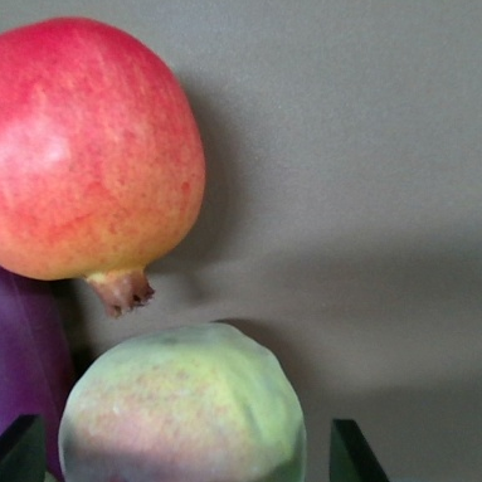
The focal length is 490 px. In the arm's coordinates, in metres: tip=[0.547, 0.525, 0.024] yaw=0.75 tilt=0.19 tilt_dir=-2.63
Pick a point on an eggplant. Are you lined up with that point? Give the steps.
Eggplant: at (0, 317)
Going straight down, the gripper lands at: (191, 428)
Gap right in the image ≈ -0.064 m
Gap up in the image ≈ 0.039 m
Image right, in the arm's axes = (cos(yaw), sin(yaw)) = (cos(0.75), sin(0.75)) = (0.732, 0.682)
Image up, in the arm's axes = (-sin(yaw), cos(yaw)) = (-0.682, 0.732)
Move = gap right × image right + gap up × image up = -0.064 × (0.732, 0.682) + 0.039 × (-0.682, 0.732) = (-0.073, -0.015) m
Goal = tip + move = (0.547, 0.525) + (-0.073, -0.015) = (0.474, 0.510) m
Distance to move = √((-0.073)² + (-0.015)²) = 0.075 m
Lined up (within 0.02 m)? 0.075 ≥ 0.02, so no
